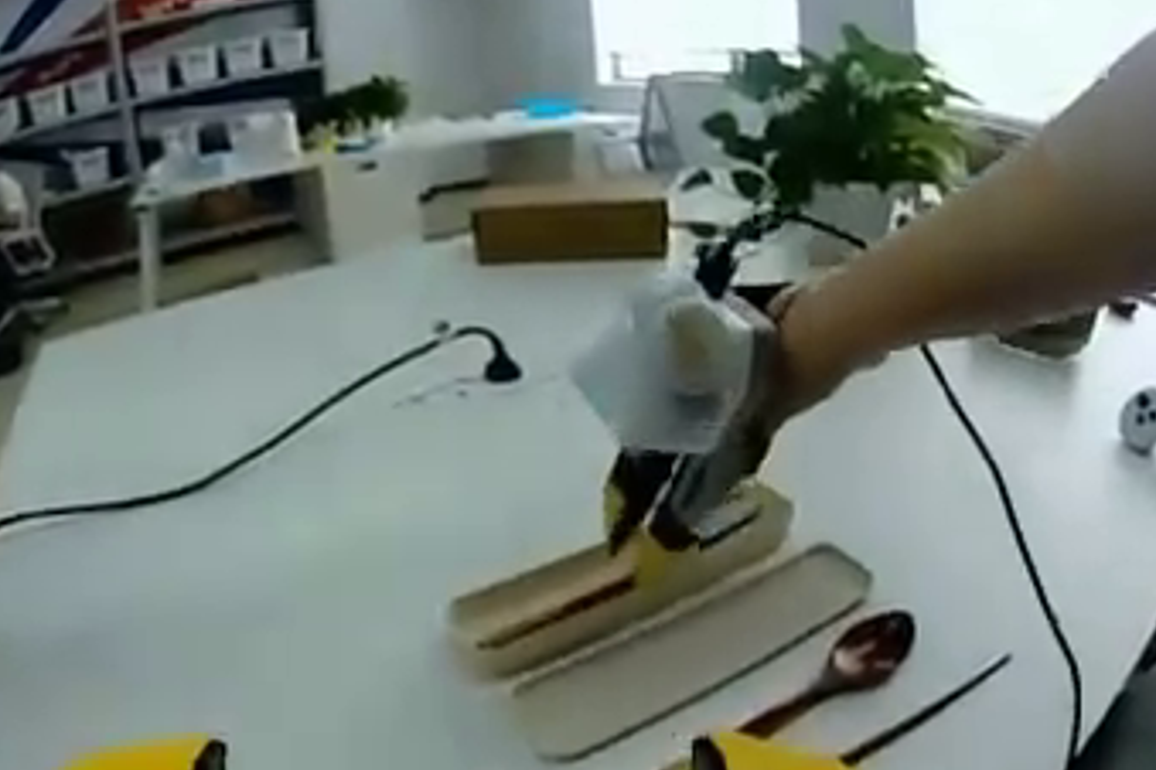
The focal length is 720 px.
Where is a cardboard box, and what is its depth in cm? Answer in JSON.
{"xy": [581, 219], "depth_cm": 106.2}
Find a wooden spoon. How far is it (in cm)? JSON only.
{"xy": [874, 645], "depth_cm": 34.7}
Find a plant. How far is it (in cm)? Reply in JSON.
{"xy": [861, 114], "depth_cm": 88.7}
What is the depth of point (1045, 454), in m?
0.497
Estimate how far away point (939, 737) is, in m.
0.292
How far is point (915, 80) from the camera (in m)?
0.855
